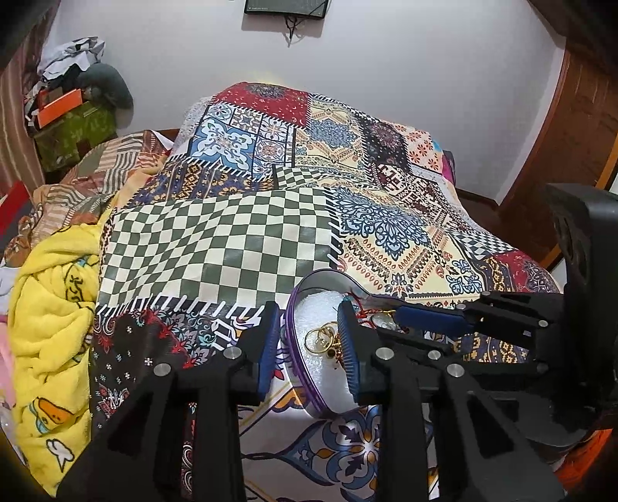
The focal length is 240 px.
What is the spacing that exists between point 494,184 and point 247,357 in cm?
229.5

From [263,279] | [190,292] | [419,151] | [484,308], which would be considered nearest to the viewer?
[484,308]

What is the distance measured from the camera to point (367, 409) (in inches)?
5.25

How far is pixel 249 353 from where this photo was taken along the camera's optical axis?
0.257ft

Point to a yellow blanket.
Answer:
[50, 309]

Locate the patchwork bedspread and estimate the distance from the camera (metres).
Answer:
[270, 232], 0.190 metres

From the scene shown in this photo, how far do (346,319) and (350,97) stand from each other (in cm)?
135.6

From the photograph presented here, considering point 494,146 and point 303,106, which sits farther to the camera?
point 494,146

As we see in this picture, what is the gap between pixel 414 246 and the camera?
0.717ft

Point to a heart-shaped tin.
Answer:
(299, 380)

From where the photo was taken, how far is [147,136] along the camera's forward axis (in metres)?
0.612

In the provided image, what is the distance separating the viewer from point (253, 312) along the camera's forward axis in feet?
0.540

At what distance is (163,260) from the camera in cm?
17.9

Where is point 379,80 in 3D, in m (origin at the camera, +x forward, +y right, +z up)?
(1.031, 0.382, 0.934)

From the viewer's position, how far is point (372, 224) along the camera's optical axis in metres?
0.220

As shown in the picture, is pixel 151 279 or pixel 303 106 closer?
pixel 151 279

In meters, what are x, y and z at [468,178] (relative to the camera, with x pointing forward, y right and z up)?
(1.540, 1.270, 0.561)

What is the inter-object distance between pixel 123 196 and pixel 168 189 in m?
0.110

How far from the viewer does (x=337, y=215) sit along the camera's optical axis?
0.735 feet

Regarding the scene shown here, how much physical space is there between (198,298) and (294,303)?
0.070 m
